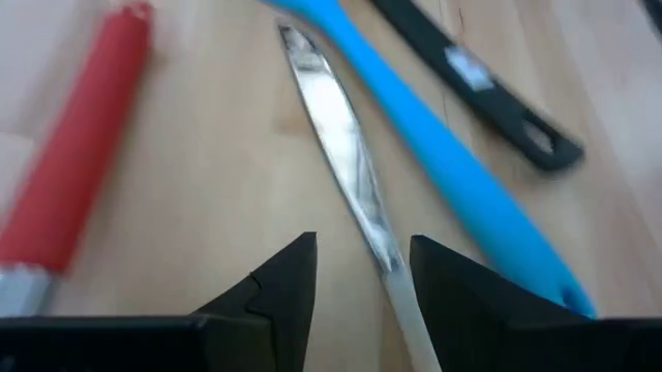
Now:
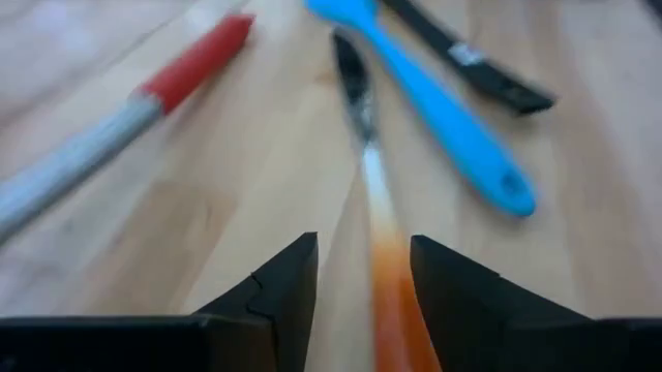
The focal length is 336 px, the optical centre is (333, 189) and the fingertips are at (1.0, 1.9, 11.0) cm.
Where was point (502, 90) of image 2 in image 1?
[525, 132]
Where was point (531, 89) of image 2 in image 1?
[560, 132]
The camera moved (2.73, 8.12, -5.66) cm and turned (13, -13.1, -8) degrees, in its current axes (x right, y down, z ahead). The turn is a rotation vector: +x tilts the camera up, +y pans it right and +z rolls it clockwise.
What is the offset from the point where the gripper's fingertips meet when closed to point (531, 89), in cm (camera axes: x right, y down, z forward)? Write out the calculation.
Same point in image 1: (560, 132)
Lens distortion: small
Corrected for the turn = (560, 132) rotated by (-13, 13.1, 8) degrees = (696, 250)
Parallax in x = 696 − 531 = 165 px
Pixels from centre = 696 − 333 = 363 px
Depth = (focal length × move right − pixels from centre × move ahead) / parallax = (336 × 2.73 − 363 × (-5.66)) / 165 = (917.28 − (-2054.58)) / 165 = 2971.86 / 165 = 18.0 cm
Right of the camera = (x − centre x) × depth / focal length = (531 − 333) × 18.0 / 336 = 10.6 cm
Down from the camera = (y − centre y) × depth / focal length = (89 − 189) × 18.0 / 336 = -5.4 cm
Offset = (right, down, depth) − fingertips = (10.6, -5.4, 18.0) − (1.0, 1.9, 11.0) = (9.6, -7.3, 7.0) cm
Between the fingers? no
